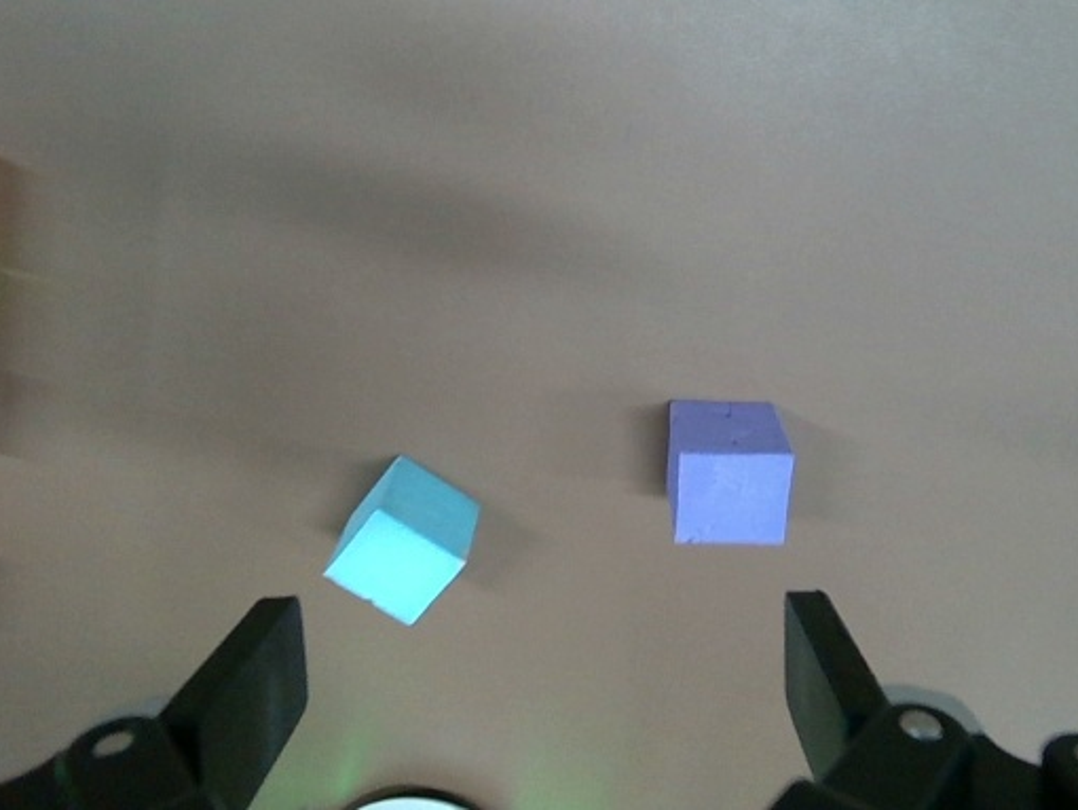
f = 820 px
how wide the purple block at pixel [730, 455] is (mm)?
Around 67 millimetres.
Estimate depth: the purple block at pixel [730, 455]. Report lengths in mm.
Around 440 millimetres.
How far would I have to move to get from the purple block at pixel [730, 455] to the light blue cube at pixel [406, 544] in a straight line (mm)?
Around 189 millimetres.
